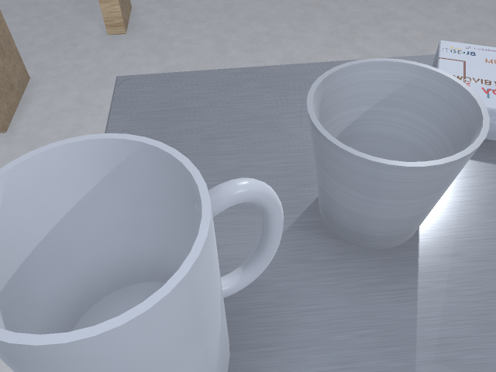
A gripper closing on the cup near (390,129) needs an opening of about 86 mm.
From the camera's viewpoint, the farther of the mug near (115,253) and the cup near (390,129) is the cup.
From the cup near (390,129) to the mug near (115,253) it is 178 mm.
